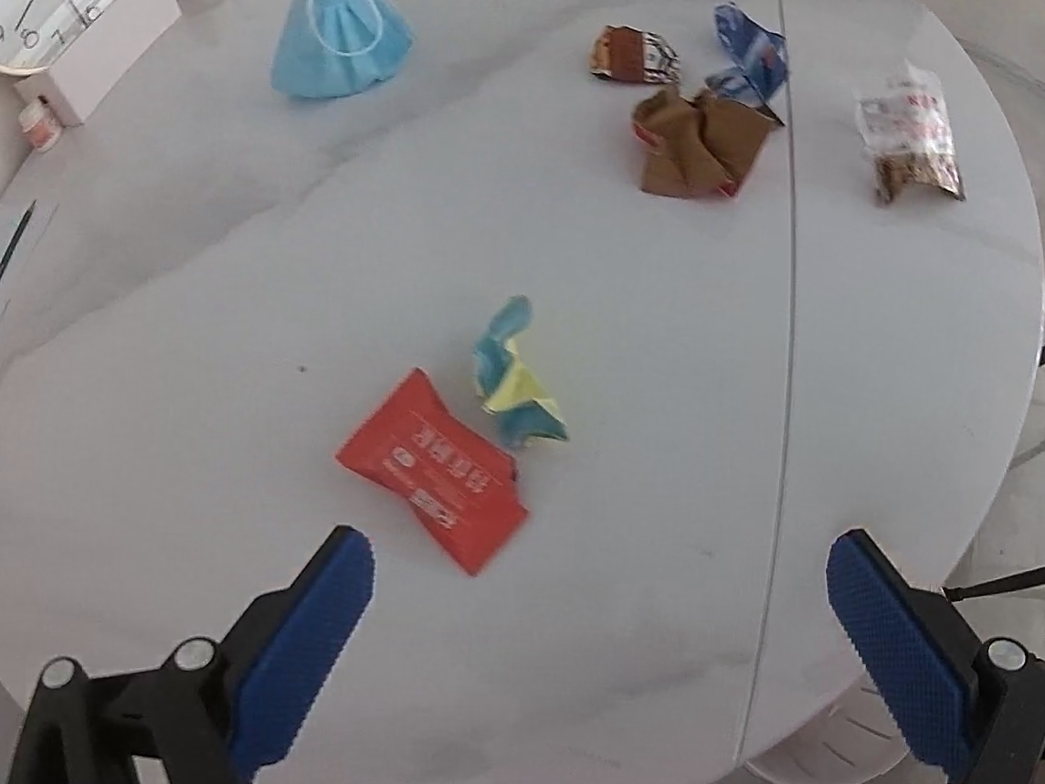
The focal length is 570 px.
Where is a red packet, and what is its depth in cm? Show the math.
Location: (432, 472)
Endpoints: (373, 410), (514, 534)
Span in pixels = sqrt((514 - 373)^2 + (534 - 410)^2) = 188 px
True span: about 8.2 cm
Depth = focal length * true span / span in pixels = 570 * 8.2 / 188 = 24.9 cm
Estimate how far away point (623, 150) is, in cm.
32.6
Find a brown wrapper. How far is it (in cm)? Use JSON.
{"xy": [697, 143], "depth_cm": 30.0}
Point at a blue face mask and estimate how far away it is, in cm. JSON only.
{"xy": [341, 43], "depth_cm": 30.6}
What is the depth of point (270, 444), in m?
0.245
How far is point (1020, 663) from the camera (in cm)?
6.1
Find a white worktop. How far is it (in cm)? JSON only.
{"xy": [628, 358], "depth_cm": 27.2}
